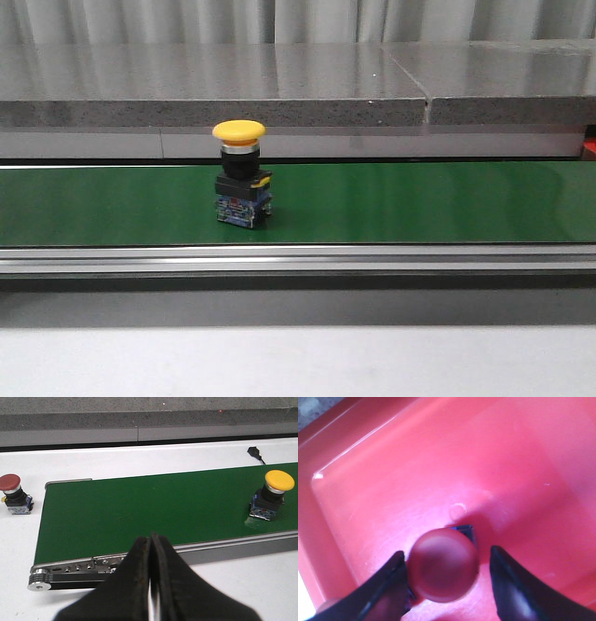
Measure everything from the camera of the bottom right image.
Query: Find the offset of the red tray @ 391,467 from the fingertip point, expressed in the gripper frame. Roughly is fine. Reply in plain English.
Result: You'd move 5 cm to the left, 3 cm up and 11 cm forward.
